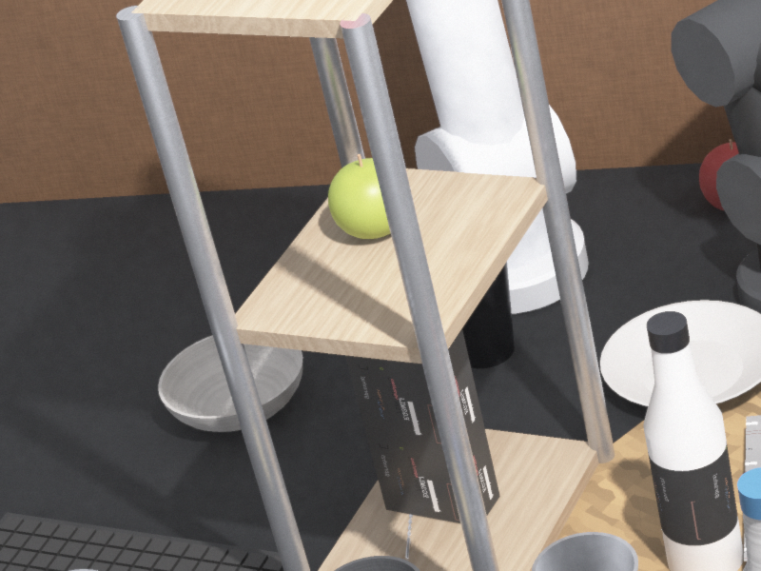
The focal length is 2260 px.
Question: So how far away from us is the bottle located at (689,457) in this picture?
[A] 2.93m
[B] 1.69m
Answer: B

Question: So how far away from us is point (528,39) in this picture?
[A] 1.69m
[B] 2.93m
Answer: A

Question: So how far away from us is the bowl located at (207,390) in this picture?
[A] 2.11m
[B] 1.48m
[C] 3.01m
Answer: A

